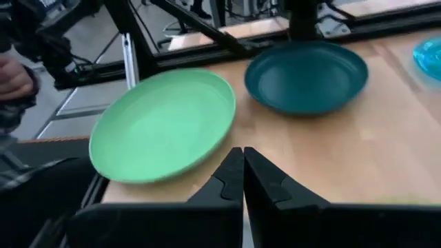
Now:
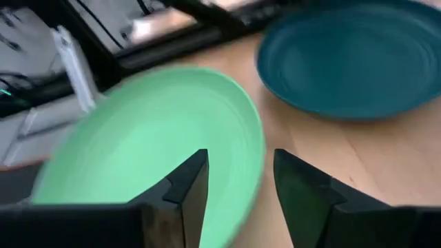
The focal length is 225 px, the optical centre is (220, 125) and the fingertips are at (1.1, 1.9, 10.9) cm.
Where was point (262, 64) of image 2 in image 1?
[247, 77]
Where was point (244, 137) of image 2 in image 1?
[226, 115]
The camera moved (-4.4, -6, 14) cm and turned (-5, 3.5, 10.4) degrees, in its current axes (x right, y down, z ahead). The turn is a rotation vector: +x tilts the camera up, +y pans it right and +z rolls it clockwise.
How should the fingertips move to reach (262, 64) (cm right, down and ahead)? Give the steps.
In image 1: (247, 77)
Lens distortion: small
Corrected for the turn = (247, 77) rotated by (5, -3.5, -10.4) degrees = (223, 53)
Parallax in x = 223 − 262 = -39 px
Pixels from centre = 223 − 220 = 3 px
Depth = (focal length × move right − pixels from centre × move ahead) / parallax = (225 × (-4.4) − 3 × 14) / (-39) = (-990 − 42) / (-39) = -1032 / (-39) = 26.5 cm
Right of the camera = (x − centre x) × depth / focal length = (262 − 220) × 26.5 / 225 = 4.9 cm
Down from the camera = (y − centre y) × depth / focal length = (64 − 125) × 26.5 / 225 = -7.2 cm
Offset = (right, down, depth) − fingertips = (4.9, -7.2, 26.5) − (1.1, 1.9, 10.9) = (3.8, -9.1, 15.6) cm
Between the fingers? no
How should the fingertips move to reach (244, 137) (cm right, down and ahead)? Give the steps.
In image 1: (226, 115)
Lens distortion: small
Corrected for the turn = (226, 115) rotated by (5, -3.5, -10.4) degrees = (209, 96)
Parallax in y = 96 − 137 = -41 px
Pixels from centre = 96 − 125 = -29 px
Depth = (focal length × move down − pixels from centre × move ahead) / parallax = (225 × (-6) − (-29) × 14) / (-41) = (-1350 − (-406)) / (-41) = -944 / (-41) = 23.0 cm
Right of the camera = (x − centre x) × depth / focal length = (244 − 220) × 23.0 / 225 = 2.5 cm
Down from the camera = (y − centre y) × depth / focal length = (137 − 125) × 23.0 / 225 = 1.2 cm
Offset = (right, down, depth) − fingertips = (2.5, 1.2, 23.0) − (1.1, 1.9, 10.9) = (1.4, -0.7, 12.1) cm
Between the fingers? no
